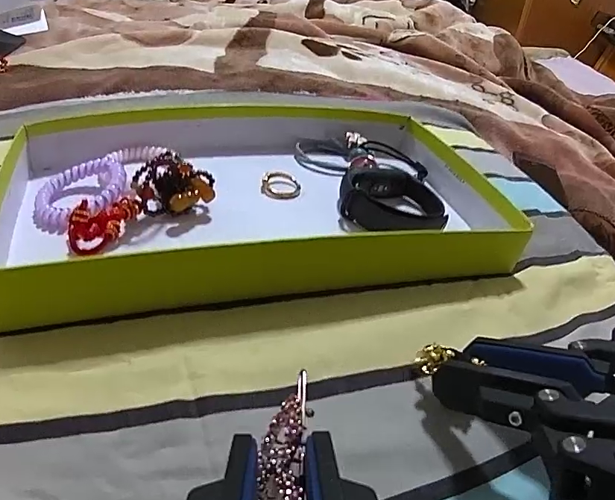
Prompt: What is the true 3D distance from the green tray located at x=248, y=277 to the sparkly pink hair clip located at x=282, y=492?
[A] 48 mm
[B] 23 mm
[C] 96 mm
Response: [C]

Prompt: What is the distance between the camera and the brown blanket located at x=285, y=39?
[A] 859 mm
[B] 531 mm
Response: [A]

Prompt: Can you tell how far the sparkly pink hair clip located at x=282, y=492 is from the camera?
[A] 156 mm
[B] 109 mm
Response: [B]

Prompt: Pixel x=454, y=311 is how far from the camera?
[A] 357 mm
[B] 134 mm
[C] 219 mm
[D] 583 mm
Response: [C]

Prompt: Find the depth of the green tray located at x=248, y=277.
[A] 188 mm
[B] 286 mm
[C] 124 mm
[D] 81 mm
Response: [A]

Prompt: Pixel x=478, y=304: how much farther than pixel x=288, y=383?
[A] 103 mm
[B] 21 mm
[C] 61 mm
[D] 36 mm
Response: [C]

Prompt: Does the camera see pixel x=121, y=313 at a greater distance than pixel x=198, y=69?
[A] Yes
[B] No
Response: [B]

